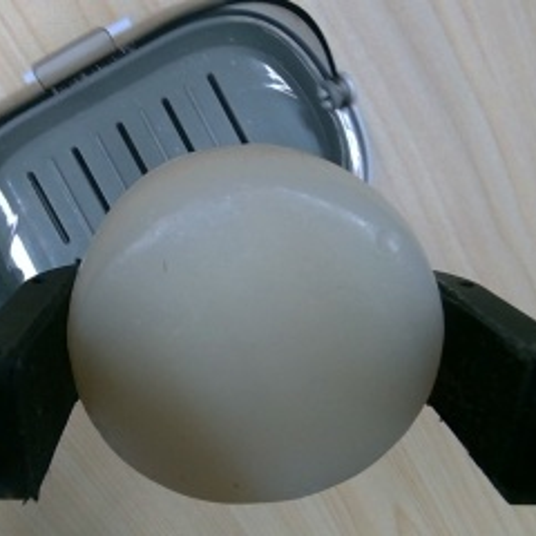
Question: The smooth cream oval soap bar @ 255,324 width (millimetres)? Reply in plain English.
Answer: The true width of the smooth cream oval soap bar @ 255,324 is 62 mm.

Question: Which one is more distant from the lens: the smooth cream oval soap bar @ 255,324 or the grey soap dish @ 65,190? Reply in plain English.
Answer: Of the smooth cream oval soap bar @ 255,324 and the grey soap dish @ 65,190, the more distant from the viewpoint is the grey soap dish.

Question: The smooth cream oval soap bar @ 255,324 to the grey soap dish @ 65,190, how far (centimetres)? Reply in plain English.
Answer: The vector from the smooth cream oval soap bar @ 255,324 to the grey soap dish @ 65,190 has a length of 13.0 cm.

